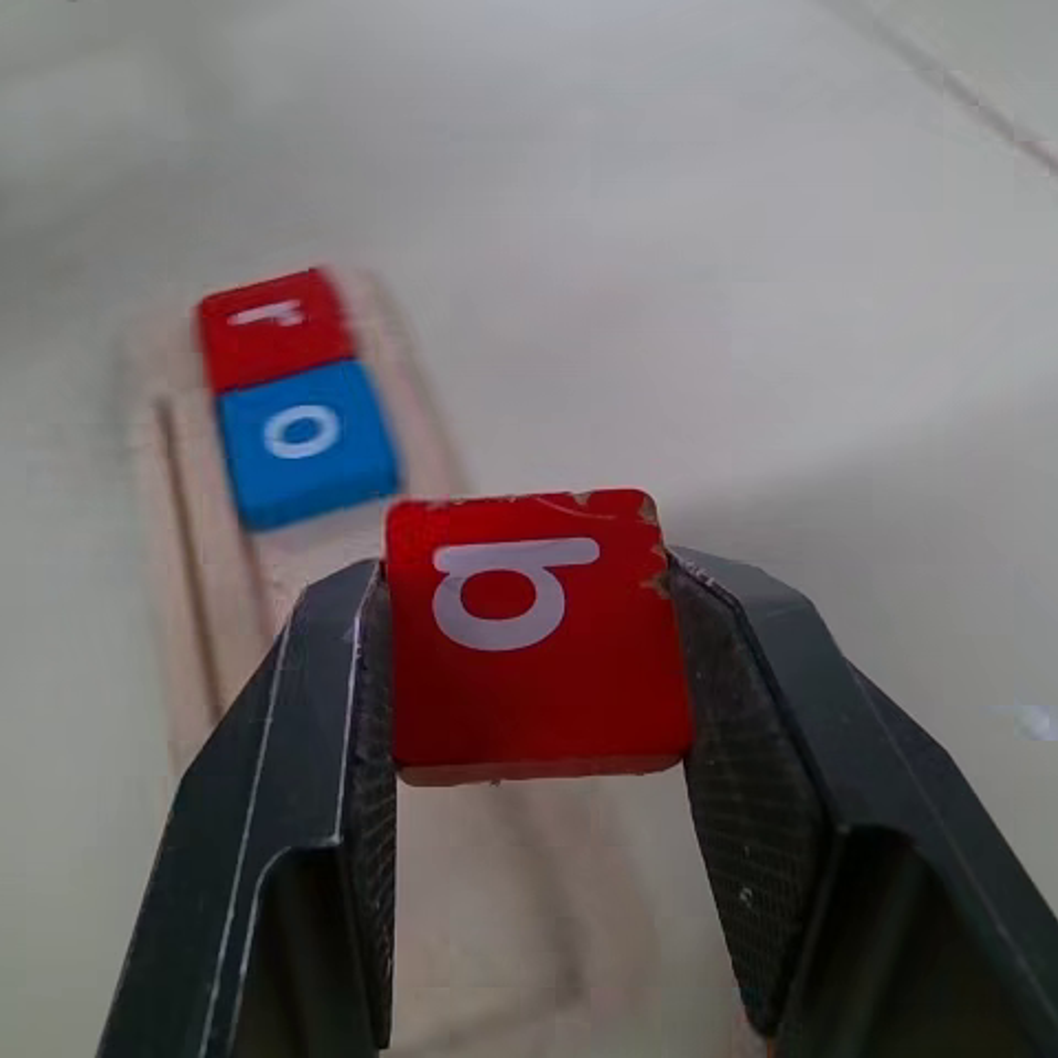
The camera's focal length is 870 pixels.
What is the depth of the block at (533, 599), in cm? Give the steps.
Real span ≈ 3.2 cm
Edge pixels: (528, 496), (544, 774)
Apparent span = √((544 - 528)² + (774 - 496)²) = 278 px
Distance = focal length × real span / apparent span = 870 × 3.2 / 278 = 10.0 cm
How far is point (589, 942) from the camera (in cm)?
12.4
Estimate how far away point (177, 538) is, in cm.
16.6
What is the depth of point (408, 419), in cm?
17.9
